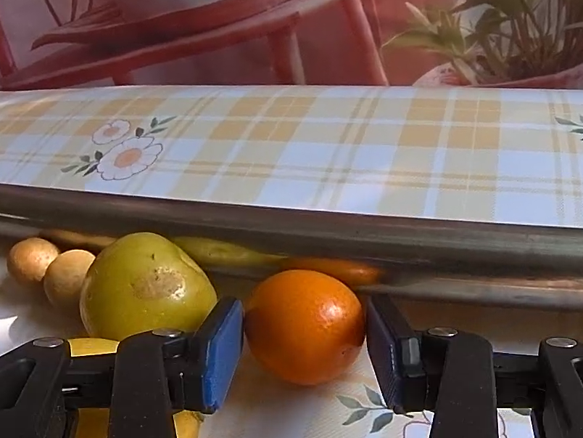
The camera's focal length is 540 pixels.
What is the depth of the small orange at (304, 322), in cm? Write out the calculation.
Real span ≈ 3.6 cm
Edges: (304, 269), (304, 386)
Apparent span = 386 - 269 = 117 px
Distance from the camera = focal length · real span / apparent span = 540 · 3.6 / 117 = 16.6 cm
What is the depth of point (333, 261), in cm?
17.8
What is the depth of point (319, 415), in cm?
15.9
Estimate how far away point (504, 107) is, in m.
0.27
